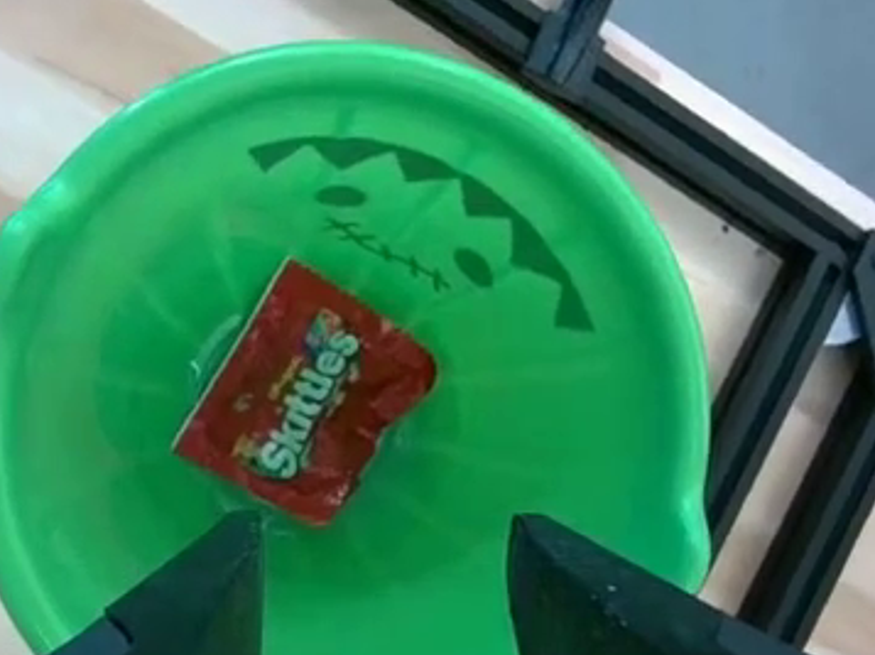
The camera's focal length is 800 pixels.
width of the red packet at (322, 379) in scene (metres): 0.063
the red packet at (322, 379) → the green bucket at (349, 158) length (metres): 0.098
distance camera to the green bucket (metres): 0.210
